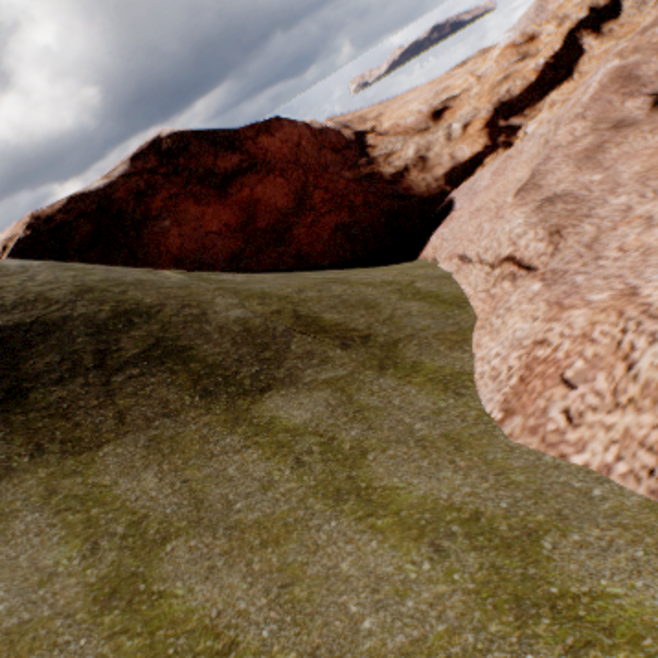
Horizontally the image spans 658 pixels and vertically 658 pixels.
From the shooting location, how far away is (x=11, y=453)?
935cm

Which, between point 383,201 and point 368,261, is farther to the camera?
point 383,201

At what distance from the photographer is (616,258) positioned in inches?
429

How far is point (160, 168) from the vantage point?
26.0 m

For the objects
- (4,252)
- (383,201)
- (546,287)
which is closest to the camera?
(546,287)

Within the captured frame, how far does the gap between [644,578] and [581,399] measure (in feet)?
10.4

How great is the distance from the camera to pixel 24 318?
41.1 feet

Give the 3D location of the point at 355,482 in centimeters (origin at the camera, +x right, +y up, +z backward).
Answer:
(33, -214, -799)

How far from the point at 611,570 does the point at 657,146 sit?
12.5 metres

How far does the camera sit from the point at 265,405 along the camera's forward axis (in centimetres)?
1061

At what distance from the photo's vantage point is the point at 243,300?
1482 cm

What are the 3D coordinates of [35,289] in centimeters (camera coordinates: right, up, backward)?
(-732, 96, -1405)

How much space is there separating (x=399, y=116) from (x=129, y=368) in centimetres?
3844

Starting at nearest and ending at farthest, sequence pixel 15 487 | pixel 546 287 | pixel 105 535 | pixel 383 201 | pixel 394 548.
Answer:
pixel 394 548 < pixel 105 535 < pixel 15 487 < pixel 546 287 < pixel 383 201

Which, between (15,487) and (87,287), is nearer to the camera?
(15,487)

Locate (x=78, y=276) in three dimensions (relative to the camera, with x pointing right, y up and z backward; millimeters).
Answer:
(-6917, 1393, -15657)

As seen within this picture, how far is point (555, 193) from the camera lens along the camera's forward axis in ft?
51.0

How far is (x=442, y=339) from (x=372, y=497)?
18.5 feet

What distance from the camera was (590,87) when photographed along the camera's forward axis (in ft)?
74.5

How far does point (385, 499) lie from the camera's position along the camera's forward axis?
7514 millimetres

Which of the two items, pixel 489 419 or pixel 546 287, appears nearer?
pixel 489 419

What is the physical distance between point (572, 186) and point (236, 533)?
484 inches

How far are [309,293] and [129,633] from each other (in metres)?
11.1
